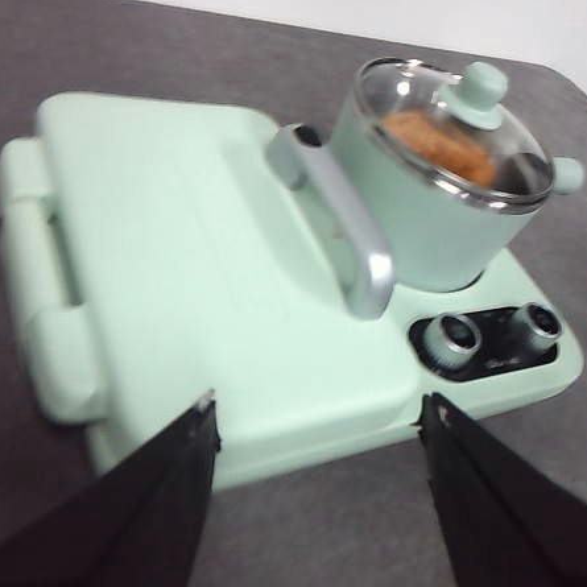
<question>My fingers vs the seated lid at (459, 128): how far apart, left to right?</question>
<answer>Right 9.7 cm</answer>
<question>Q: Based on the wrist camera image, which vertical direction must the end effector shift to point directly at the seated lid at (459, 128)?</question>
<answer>Up</answer>
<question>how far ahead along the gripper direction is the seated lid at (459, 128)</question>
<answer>32.7 cm</answer>
